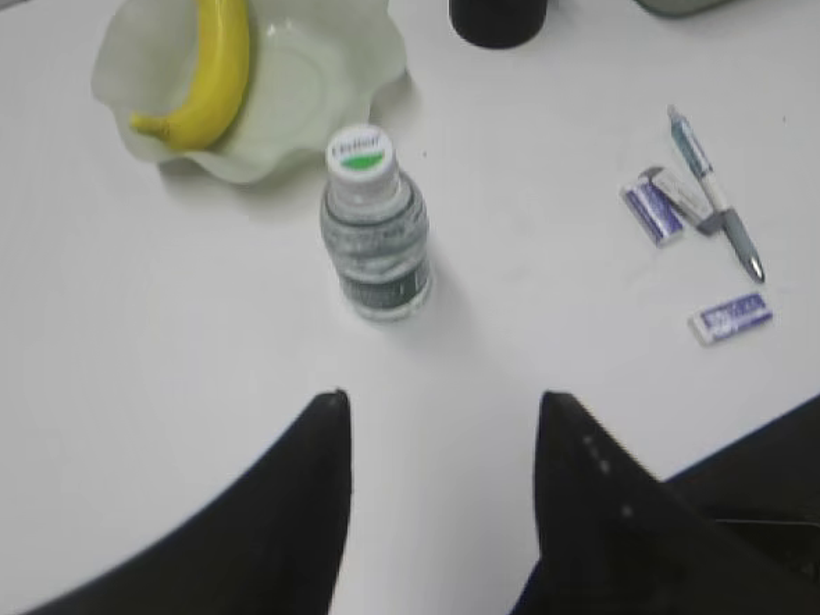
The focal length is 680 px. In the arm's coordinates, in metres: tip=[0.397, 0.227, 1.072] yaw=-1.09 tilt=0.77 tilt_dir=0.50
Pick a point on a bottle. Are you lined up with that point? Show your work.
Bottle: at (375, 226)
Spot straight below the gripper: (442, 521)
Offset right in the picture ≈ -0.033 m
Offset up in the picture ≈ 0.131 m
Picture right, in the arm's axes = (cos(yaw), sin(yaw)) = (cos(-1.09), sin(-1.09)) = (0.462, -0.887)
Picture up, in the arm's axes = (-sin(yaw), cos(yaw)) = (0.887, 0.462)
Move = offset right · picture right + offset up · picture up = -0.033 · (0.462, -0.887) + 0.131 · (0.887, 0.462) = (0.101, 0.090) m
Target = tip + move = (0.397, 0.227) + (0.101, 0.090) = (0.498, 0.317) m
Length of the move = √(0.101² + 0.090²) = 0.135 m
Lined up (within 0.02 m)? 0.135 ≥ 0.02, so no
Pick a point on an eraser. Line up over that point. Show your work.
Eraser: at (742, 313)
Spot straight below the gripper: (442, 521)
Offset right in the picture ≈ 0.191 m
Offset up in the picture ≈ 0.125 m
Picture right, in the arm's axes = (cos(yaw), sin(yaw)) = (cos(-1.09), sin(-1.09)) = (0.462, -0.887)
Picture up, in the arm's axes = (-sin(yaw), cos(yaw)) = (0.887, 0.462)
Move = offset right · picture right + offset up · picture up = 0.191 · (0.462, -0.887) + 0.125 · (0.887, 0.462) = (0.199, -0.112) m
Target = tip + move = (0.397, 0.227) + (0.199, -0.112) = (0.596, 0.115) m
Length of the move = √(0.199² + (-0.112)²) = 0.228 m
Lined up already (within 0.02 m)? 0.228 ≥ 0.02, so no
